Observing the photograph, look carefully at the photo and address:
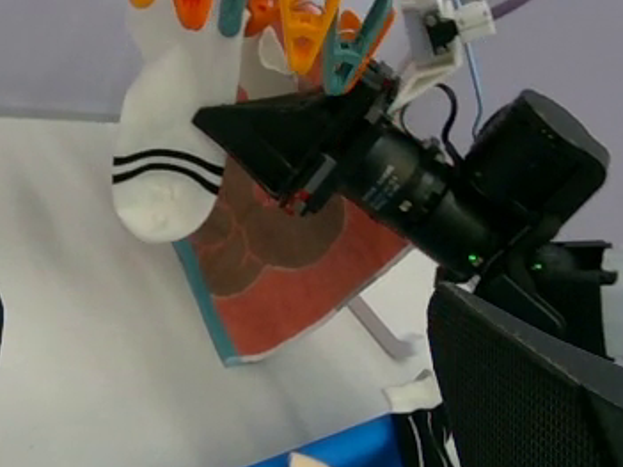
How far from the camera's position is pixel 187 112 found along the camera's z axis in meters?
0.46

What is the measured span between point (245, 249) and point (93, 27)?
0.28 m

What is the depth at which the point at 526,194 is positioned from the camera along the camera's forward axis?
419 mm

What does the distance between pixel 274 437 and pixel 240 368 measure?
66 mm

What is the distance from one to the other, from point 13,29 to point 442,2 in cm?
42.7

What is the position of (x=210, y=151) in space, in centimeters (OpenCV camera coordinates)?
(-7.0, -5.6, 47.3)

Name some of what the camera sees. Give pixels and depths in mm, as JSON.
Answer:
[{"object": "sock", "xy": [165, 142], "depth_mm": 469}]

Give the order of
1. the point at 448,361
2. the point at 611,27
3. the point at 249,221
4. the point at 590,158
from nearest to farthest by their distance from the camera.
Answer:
the point at 448,361
the point at 590,158
the point at 249,221
the point at 611,27

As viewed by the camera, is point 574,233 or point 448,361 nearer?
point 448,361

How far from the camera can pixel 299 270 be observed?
0.58m

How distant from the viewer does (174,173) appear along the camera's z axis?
1.564 ft

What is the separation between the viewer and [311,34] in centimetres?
31.3

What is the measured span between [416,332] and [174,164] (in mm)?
356

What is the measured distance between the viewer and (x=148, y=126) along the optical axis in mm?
465

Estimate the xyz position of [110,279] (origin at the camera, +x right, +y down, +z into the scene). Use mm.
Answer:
(-171, 39, 580)

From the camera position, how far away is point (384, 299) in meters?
0.78

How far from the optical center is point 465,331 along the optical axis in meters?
0.13
